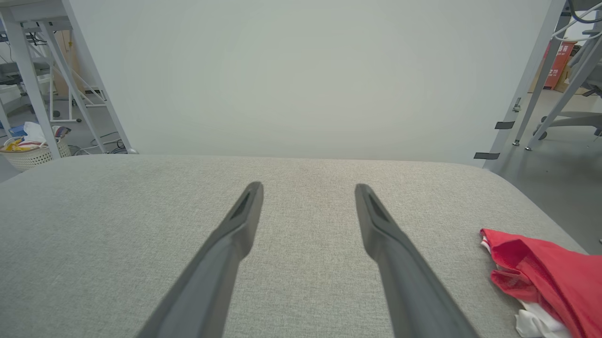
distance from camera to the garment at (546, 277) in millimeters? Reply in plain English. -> The distance between the lens and the garment at (546, 277) is 204 mm.
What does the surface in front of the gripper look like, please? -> A flat, speckled grey surface
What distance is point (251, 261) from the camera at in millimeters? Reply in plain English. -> Measured from the camera, point (251, 261) is 272 mm away.
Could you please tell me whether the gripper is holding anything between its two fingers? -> No, there is nothing between the gripper's fingers.
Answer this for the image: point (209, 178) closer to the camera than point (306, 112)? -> yes
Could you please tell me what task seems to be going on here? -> A gripper seems to be getting ready to handle some cloth items.
